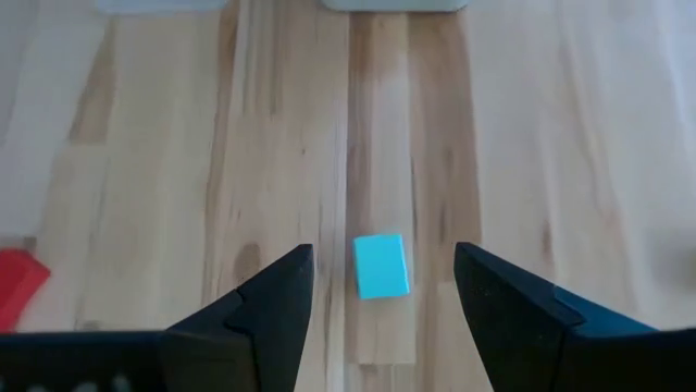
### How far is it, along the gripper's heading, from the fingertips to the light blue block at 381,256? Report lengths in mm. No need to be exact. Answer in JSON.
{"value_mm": 93}

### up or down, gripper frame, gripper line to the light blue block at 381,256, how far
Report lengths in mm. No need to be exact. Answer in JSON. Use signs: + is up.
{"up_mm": -54}

